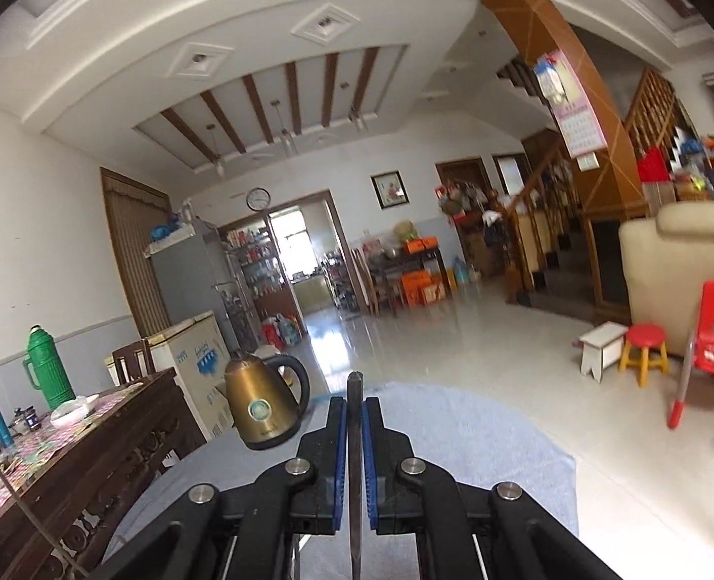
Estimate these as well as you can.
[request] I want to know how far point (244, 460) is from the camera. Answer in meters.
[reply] 0.588 meters
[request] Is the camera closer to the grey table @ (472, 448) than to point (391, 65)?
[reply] yes
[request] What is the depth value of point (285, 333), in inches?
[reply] 162.8 inches
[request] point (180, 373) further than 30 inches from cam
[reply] yes
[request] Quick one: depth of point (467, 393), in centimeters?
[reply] 61.7 centimeters
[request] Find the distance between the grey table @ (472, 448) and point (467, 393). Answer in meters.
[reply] 0.188 meters
